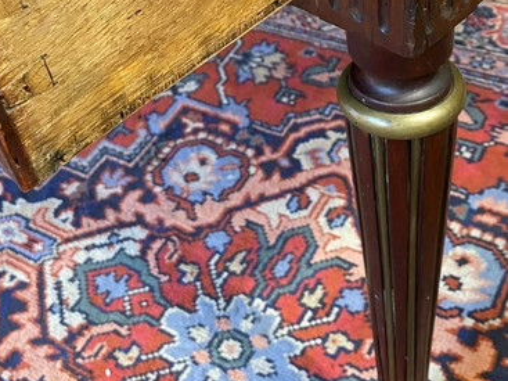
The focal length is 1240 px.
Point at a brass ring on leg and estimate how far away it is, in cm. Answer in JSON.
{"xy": [403, 119], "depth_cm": 84.1}
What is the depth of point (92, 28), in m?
0.707
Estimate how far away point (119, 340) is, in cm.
123.7
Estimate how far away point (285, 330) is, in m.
1.211
